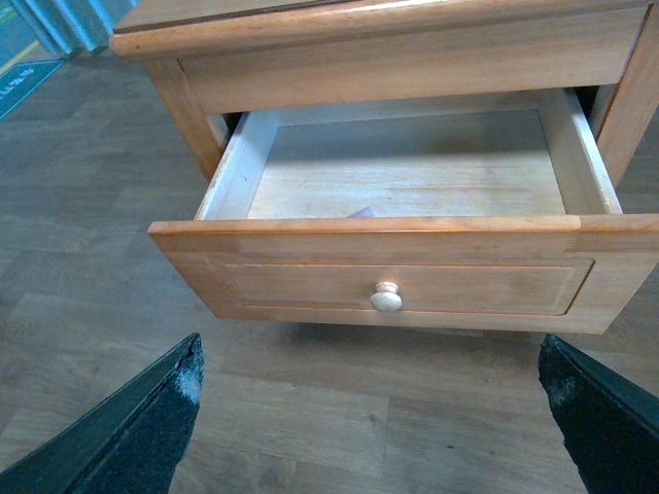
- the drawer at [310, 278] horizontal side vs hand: Left
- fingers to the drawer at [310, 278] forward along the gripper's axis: 207 millimeters
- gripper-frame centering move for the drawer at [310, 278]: 25 millimeters to the left, 119 millimeters down
